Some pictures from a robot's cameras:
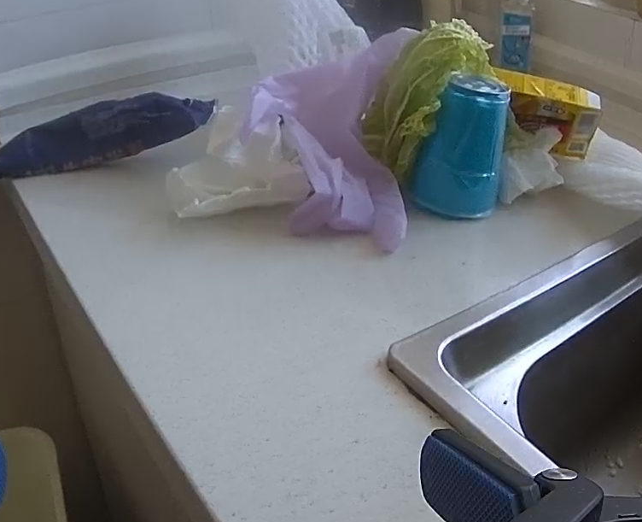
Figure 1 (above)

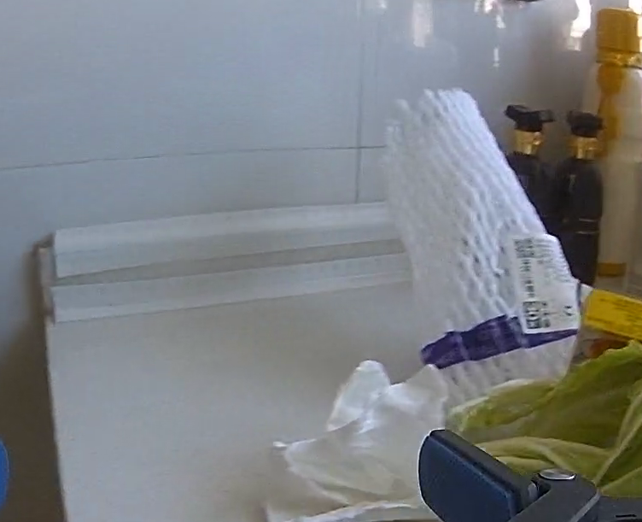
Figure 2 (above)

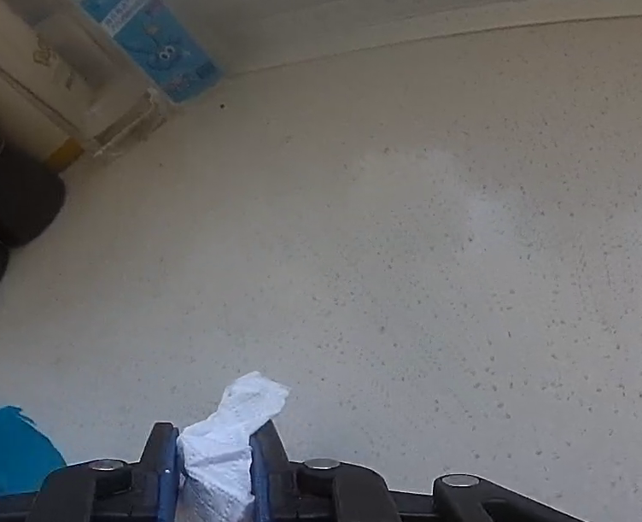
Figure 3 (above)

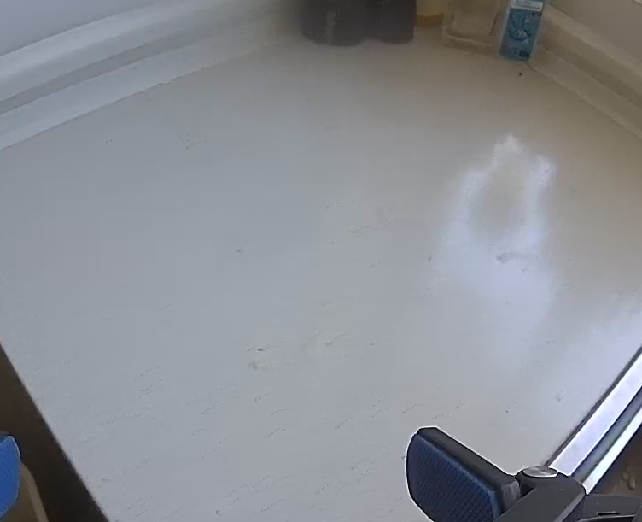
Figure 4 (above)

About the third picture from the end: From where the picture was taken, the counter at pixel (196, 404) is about 33.1 cm away.
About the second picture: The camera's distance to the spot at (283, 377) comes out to 36.5 cm.
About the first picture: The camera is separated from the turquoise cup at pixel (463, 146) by 37.3 cm.
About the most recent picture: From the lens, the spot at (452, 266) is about 38.6 cm away.
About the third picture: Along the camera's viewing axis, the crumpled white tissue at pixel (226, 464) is 11.3 cm out.
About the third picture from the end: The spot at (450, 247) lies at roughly 34.6 cm from the camera.
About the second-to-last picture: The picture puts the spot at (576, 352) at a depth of 15.3 cm.
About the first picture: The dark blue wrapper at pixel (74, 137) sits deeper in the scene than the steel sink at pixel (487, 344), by 13.4 cm.
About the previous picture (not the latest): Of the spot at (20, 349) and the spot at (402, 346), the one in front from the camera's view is the spot at (402, 346).
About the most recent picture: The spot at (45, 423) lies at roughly 28.3 cm from the camera.
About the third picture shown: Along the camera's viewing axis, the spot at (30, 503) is 8.1 cm out.
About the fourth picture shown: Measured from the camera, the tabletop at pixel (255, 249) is 37.7 cm away.
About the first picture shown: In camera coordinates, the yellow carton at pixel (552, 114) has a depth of 40.6 cm.
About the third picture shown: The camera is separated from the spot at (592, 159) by 18.3 cm.
